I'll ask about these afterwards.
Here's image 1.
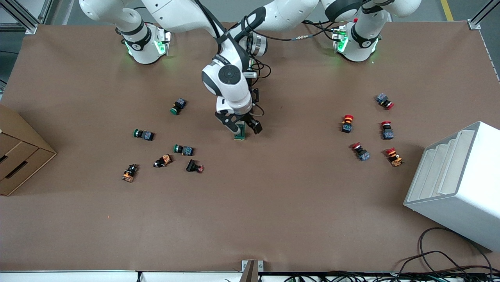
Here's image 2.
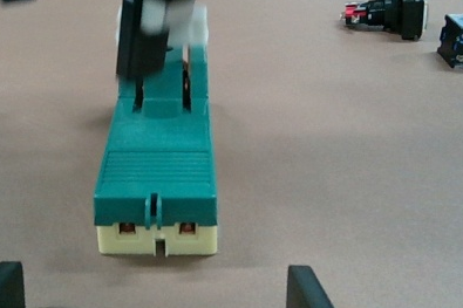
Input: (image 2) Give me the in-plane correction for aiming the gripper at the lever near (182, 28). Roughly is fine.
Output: right: 10 mm, up: 98 mm
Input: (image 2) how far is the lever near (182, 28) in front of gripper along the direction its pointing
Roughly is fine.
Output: ~39 mm
